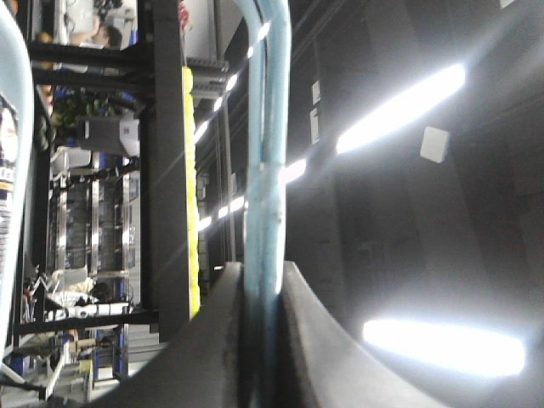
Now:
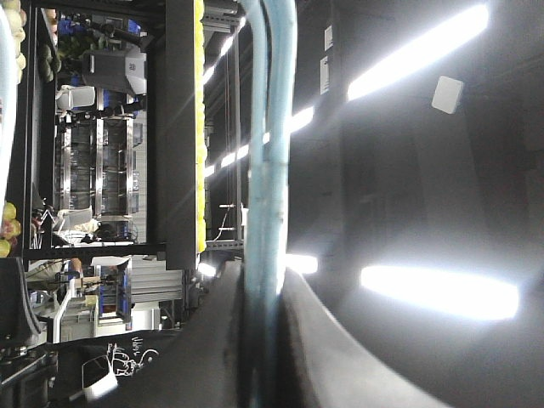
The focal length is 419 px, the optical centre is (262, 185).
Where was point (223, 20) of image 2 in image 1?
[210, 89]
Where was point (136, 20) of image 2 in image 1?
[129, 92]
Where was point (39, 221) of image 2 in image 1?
[31, 291]
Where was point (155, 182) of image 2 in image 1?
[148, 247]
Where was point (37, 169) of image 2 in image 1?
[31, 237]
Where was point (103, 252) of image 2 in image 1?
[96, 322]
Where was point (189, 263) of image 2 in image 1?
hidden
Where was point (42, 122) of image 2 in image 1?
[36, 191]
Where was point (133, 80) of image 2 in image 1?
[126, 142]
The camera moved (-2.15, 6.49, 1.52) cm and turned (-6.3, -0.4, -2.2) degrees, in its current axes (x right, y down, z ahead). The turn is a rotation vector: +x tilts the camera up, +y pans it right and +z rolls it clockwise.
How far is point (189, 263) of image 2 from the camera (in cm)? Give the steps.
Same point in image 1: hidden, so can't triangulate
Depth by eye ≈ 145.5 cm
